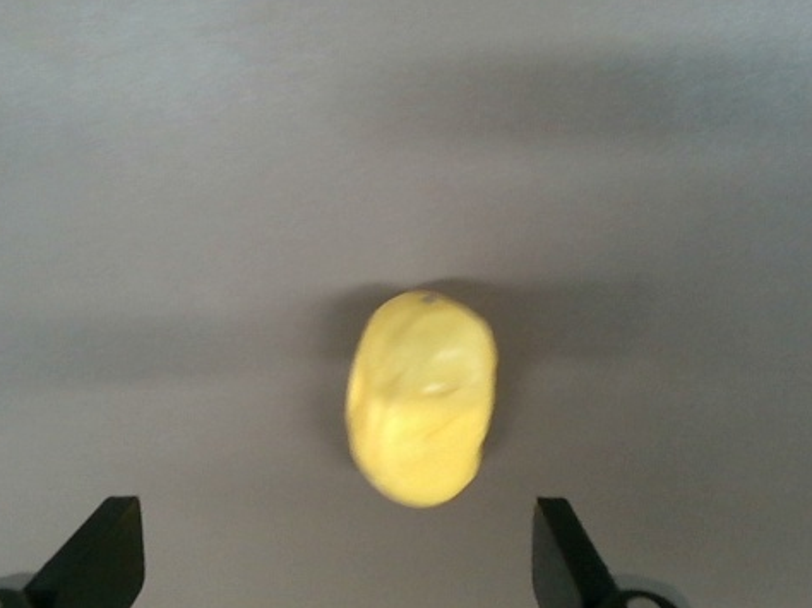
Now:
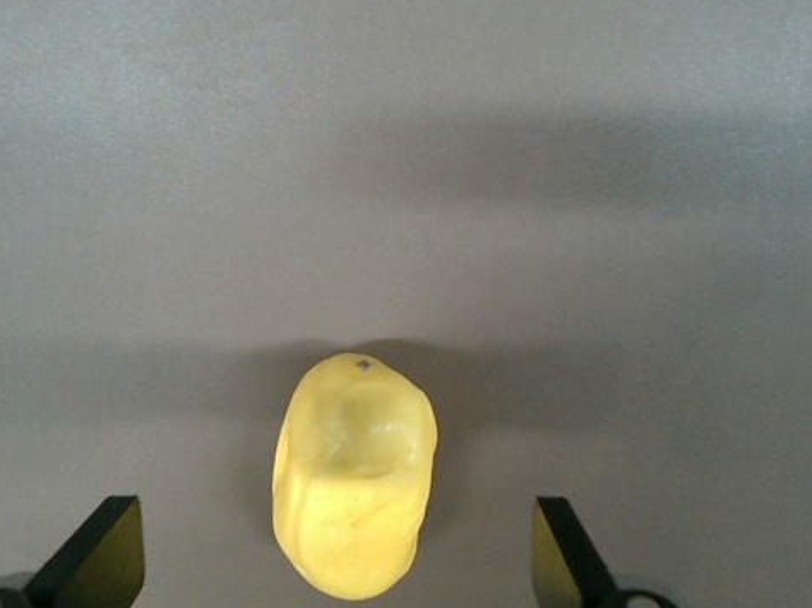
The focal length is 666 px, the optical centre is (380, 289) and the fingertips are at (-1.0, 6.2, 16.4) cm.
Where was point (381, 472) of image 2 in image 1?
[448, 391]
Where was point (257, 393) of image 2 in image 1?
[329, 331]
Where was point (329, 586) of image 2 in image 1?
[405, 495]
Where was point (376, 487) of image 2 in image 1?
[444, 404]
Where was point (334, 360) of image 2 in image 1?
[401, 297]
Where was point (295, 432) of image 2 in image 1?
[370, 361]
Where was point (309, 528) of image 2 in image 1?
[387, 443]
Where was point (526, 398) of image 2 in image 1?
[573, 323]
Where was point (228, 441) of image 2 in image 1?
[306, 375]
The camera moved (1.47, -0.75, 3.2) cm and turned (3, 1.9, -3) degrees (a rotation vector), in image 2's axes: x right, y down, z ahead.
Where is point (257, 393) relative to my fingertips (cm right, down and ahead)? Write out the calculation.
In image 1: (329, 331)
Lens distortion: small
Corrected for the turn = (329, 331) rotated by (-3, -1.9, 3) degrees = (303, 363)
Parallax in x = 303 - 257 = 46 px
Pixels from centre = 303 - 380 = -77 px
Depth = (focal length · move right - pixels from centre · move ahead) / parallax = (666 · 1.47 - (-77) · 3.2) / 46 = (979.02 - (-246.4)) / 46 = 1225.42 / 46 = 26.6 cm
Right of the camera = (x - centre x) · depth / focal length = (257 - 380) · 26.6 / 666 = -4.9 cm
Down from the camera = (y - centre y) · depth / focal length = (393 - 289) · 26.6 / 666 = 4.2 cm
Offset = (right, down, depth) - fingertips = (-4.9, 4.2, 26.6) - (-1.0, 6.2, 16.4) = (-3.9, -2.0, 10.2) cm
Between the fingers? no
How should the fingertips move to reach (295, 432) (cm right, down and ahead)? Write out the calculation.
In image 1: (370, 361)
Lens distortion: small
Corrected for the turn = (370, 361) rotated by (-3, -1.9, 3) degrees = (343, 395)
Parallax in x = 343 - 295 = 48 px
Pixels from centre = 343 - 380 = -37 px
Depth = (focal length · move right - pixels from centre · move ahead) / parallax = (666 · 1.47 - (-37) · 3.2) / 48 = (979.02 - (-118.4)) / 48 = 1097.42 / 48 = 22.9 cm
Right of the camera = (x - centre x) · depth / focal length = (295 - 380) · 22.9 / 666 = -2.9 cm
Down from the camera = (y - centre y) · depth / focal length = (432 - 289) · 22.9 / 666 = 4.9 cm
Offset = (right, down, depth) - fingertips = (-2.9, 4.9, 22.9) - (-1.0, 6.2, 16.4) = (-1.9, -1.3, 6.5) cm
Between the fingers? no
